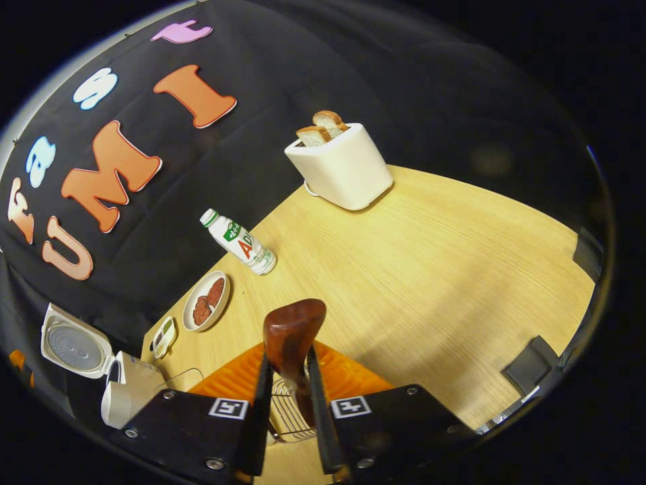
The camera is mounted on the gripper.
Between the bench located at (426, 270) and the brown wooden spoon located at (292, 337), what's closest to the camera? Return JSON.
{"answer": "brown wooden spoon"}
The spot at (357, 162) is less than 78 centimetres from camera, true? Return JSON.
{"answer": true}
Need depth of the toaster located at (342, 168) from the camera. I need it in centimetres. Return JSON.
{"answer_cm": 33.4}
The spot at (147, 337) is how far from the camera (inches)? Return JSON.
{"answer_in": 25.0}
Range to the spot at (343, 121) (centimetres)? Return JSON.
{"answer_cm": 66.9}
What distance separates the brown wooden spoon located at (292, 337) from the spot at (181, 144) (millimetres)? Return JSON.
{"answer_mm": 699}
